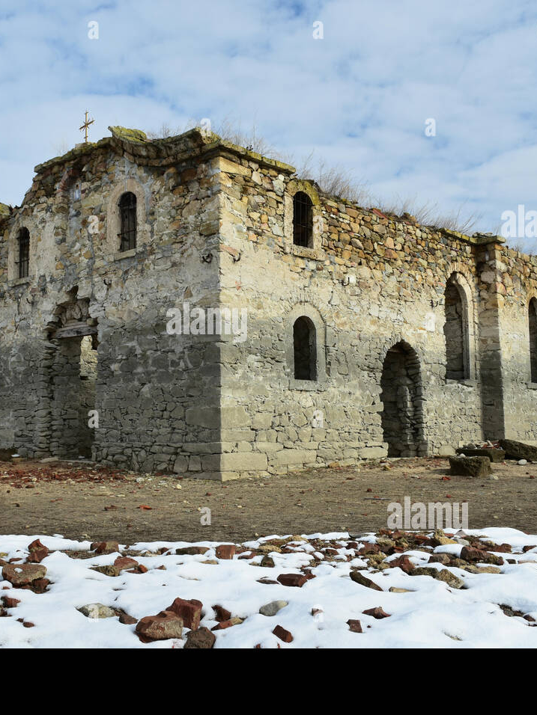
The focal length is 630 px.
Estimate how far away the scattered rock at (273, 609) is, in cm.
338.5
